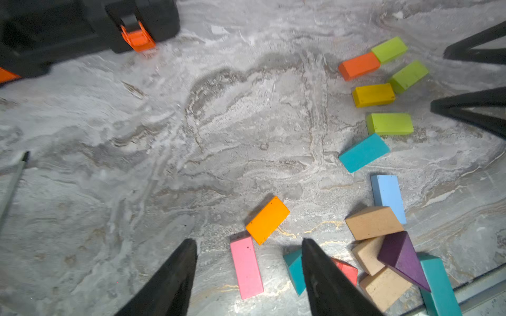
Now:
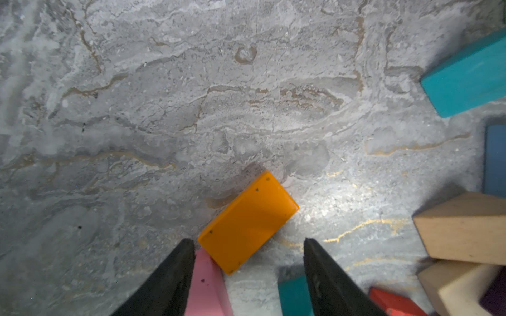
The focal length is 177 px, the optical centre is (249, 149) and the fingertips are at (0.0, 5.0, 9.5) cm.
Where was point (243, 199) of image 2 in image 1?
[266, 208]
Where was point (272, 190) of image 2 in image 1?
[279, 204]
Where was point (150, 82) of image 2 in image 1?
[223, 157]
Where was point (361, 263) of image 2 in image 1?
[323, 244]
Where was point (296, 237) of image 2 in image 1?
[290, 230]
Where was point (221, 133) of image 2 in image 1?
[254, 179]
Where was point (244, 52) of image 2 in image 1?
[263, 145]
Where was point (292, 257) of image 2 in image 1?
[289, 241]
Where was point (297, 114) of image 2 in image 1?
[287, 171]
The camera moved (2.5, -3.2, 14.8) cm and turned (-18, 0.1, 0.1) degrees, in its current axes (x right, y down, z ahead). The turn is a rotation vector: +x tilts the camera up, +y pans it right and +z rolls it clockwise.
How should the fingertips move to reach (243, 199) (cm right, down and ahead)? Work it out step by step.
Same point in image 1: (266, 208)
Lens distortion: small, but non-square pixels can throw off triangulation
Depth by eye ≈ 10.4 cm
Right of the camera = (x - centre x) × depth / focal length = (243 - 249) × 10.4 / 177 = -0.4 cm
Down from the camera = (y - centre y) × depth / focal length = (199 - 149) × 10.4 / 177 = 2.9 cm
From the fingertips = (right, down, depth) - fingertips = (-0.4, 2.9, 10.4) - (0.0, 5.0, 9.5) = (-0.4, -2.1, 0.9) cm
Between the fingers? no
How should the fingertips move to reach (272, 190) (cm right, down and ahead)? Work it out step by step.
Same point in image 1: (279, 204)
Lens distortion: small, but non-square pixels can throw off triangulation
Depth by eye ≈ 10.5 cm
Right of the camera = (x - centre x) × depth / focal length = (272 - 249) × 10.5 / 177 = 1.4 cm
Down from the camera = (y - centre y) × depth / focal length = (190 - 149) × 10.5 / 177 = 2.4 cm
From the fingertips = (right, down, depth) - fingertips = (1.4, 2.4, 10.5) - (0.0, 5.0, 9.5) = (1.4, -2.6, 1.0) cm
Between the fingers? no
